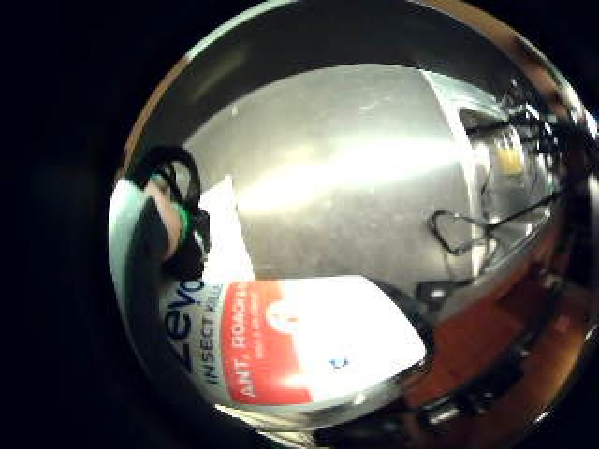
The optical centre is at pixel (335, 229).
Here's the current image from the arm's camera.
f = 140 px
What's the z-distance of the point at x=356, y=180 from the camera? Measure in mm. Approximately 219 mm.
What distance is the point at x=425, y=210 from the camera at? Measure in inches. Maybe 8.6 in.
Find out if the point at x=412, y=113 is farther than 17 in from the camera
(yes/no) no
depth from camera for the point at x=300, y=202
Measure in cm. 22.8 cm or so.
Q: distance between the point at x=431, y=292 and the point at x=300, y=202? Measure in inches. Just about 11.8 in.
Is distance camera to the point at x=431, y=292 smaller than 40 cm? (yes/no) yes
